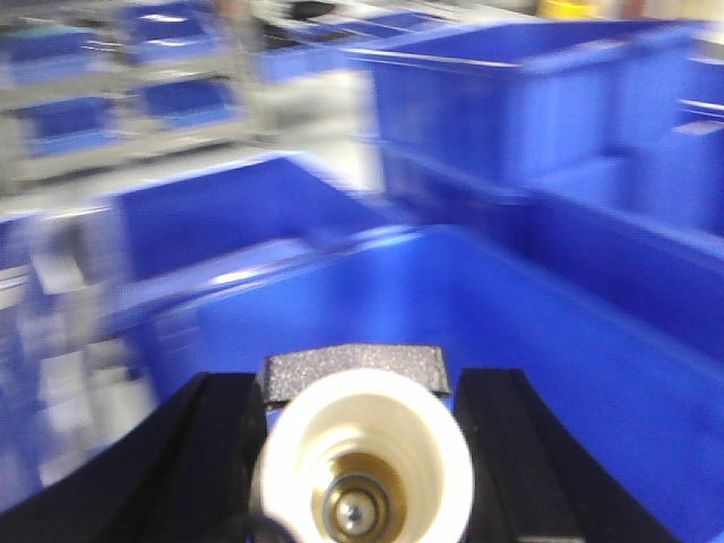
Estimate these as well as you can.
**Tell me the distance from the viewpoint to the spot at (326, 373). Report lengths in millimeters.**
130

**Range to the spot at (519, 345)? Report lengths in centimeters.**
52.9

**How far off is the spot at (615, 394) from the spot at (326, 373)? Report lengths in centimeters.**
36.2

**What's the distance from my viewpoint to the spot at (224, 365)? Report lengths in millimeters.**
541

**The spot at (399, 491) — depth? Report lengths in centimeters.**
11.0

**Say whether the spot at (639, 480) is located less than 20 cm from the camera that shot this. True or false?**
False.

